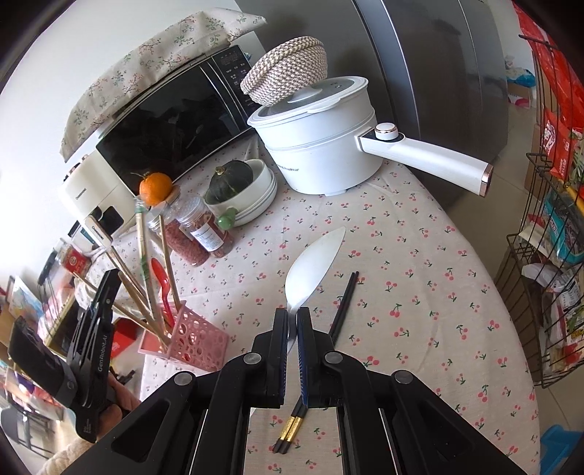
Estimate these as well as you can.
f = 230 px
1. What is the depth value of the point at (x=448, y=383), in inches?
6.3 inches
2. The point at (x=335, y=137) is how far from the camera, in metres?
0.304 metres
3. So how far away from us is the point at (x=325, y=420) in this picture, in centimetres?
19.3 centimetres
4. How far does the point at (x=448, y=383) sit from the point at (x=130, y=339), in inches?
47.6 inches
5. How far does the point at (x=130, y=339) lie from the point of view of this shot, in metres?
0.839 metres
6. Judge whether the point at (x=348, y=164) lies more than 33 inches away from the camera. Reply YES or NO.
NO
